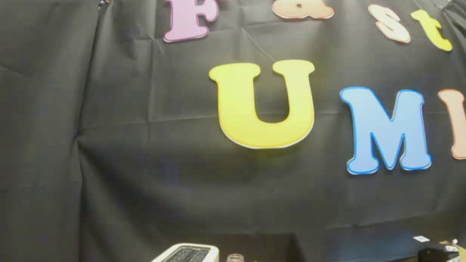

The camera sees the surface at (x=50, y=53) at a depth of 69.0 cm.
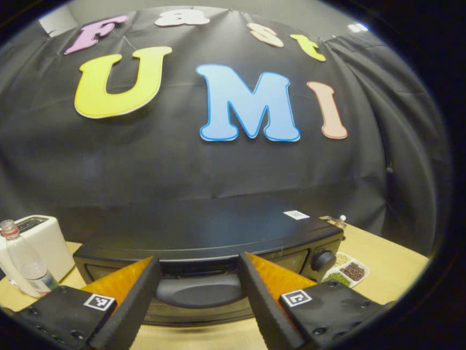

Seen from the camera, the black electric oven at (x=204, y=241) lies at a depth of 18.2 cm.
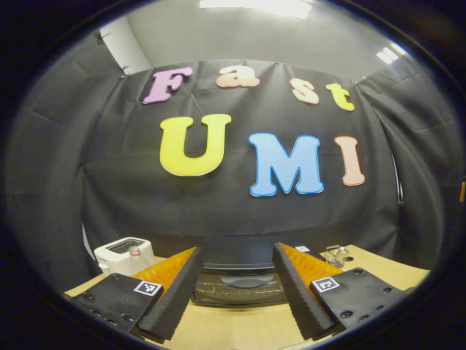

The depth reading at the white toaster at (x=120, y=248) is 35.6 cm.
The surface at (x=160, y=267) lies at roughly 9.3 cm from the camera.
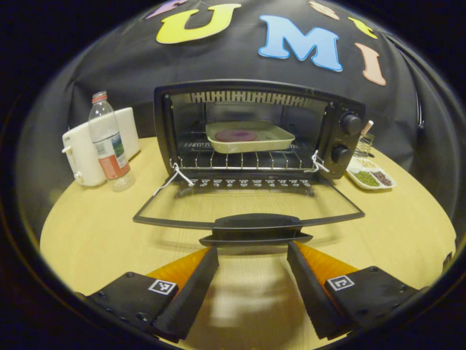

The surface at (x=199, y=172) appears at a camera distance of 28.0 cm.
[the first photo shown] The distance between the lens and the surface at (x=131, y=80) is 88.3 cm.
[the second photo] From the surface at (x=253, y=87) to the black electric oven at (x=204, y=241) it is 58.2 cm.
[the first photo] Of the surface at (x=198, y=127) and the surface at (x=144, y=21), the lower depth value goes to the surface at (x=198, y=127).
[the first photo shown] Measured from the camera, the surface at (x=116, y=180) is 76.2 cm away.
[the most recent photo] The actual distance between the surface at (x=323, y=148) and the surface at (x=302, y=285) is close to 24.4 cm.
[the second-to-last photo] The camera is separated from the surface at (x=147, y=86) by 81.1 cm.
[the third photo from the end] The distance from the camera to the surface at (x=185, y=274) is 14.0 cm.
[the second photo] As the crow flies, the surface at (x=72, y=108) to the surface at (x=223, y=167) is 55.1 cm.
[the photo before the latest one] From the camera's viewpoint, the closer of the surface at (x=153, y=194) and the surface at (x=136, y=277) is the surface at (x=136, y=277).
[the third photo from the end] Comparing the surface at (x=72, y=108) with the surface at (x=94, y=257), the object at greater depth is the surface at (x=72, y=108).
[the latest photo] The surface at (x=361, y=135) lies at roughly 33.3 cm from the camera.
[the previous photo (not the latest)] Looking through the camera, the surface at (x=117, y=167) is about 64.2 cm away.
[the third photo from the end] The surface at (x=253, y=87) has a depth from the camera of 54.5 cm.
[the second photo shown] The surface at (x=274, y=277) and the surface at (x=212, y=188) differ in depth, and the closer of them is the surface at (x=274, y=277).
